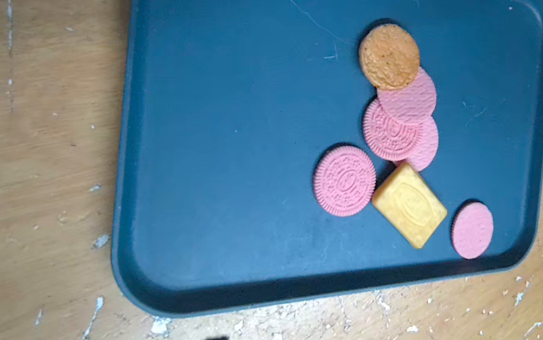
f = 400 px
The image puts the point at (144, 209) at a depth of 24 centimetres.
Along the camera's viewing axis, the point at (533, 121) is 30 centimetres out.
Of the point at (310, 90) and the point at (11, 48), the lower depth value goes to the point at (11, 48).
The point at (56, 178) has a depth from the camera of 23 centimetres.
The camera depth at the point at (82, 58) is 22 centimetres.
The z-distance from the camera to the point at (28, 275) is 23 centimetres.
